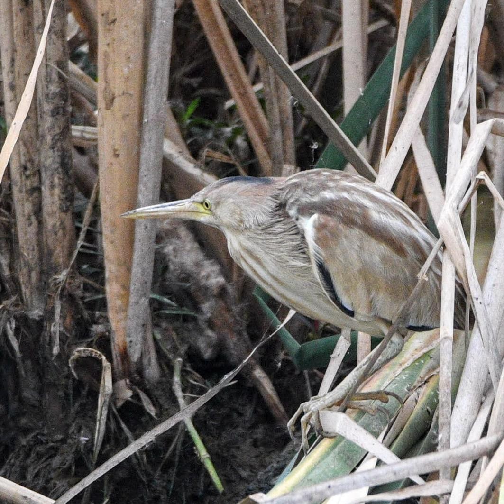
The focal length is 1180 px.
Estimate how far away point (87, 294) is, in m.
0.968
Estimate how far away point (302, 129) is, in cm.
108.9
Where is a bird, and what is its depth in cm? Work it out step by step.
Location: (325, 247)
Opposite edges: (128, 211), (463, 297)
Size in the image = √((463 - 128)² + (297 - 211)²) = 346 px
True size ≈ 24.0 cm
Distance from the camera = focal length · true size / size in the image = 1180 · 24.0 / 346 = 81.8 cm
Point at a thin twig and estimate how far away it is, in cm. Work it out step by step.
Location: (193, 428)
Opposite edges: (174, 361), (219, 493)
Size in the image = √((219 - 174)² + (493 - 361)²) = 139 px
True size ≈ 10.7 cm
Distance from the camera = focal length · true size / size in the image = 1180 · 10.7 / 139 = 90.8 cm
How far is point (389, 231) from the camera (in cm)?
80.8
